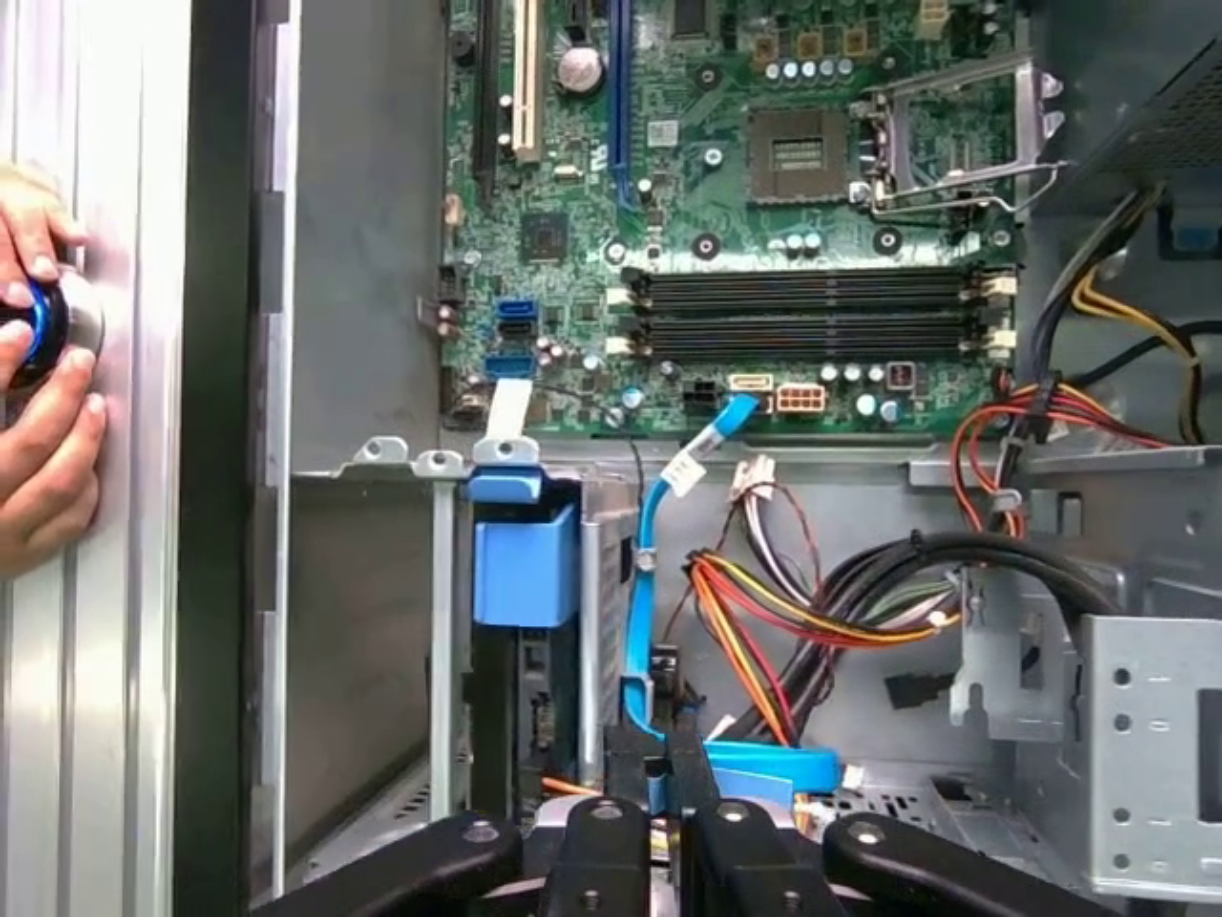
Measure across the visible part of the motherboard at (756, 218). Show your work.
Actual span ≈ 24.5 cm
Opposite edges: (443, 218), (1014, 218)
Span in the image = 1014 - 443 = 571 px
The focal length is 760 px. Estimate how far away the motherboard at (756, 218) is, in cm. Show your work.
Depth = focal length * actual span / span in the image = 760 * 24.5 / 571 = 32.6 cm
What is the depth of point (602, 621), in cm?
21.0
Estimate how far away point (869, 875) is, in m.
0.100
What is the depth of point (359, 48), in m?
0.282
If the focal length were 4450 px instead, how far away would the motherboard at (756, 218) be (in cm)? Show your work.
Depth = focal length * actual span / span in the image = 4450 * 24.5 / 571 = 190.9 cm
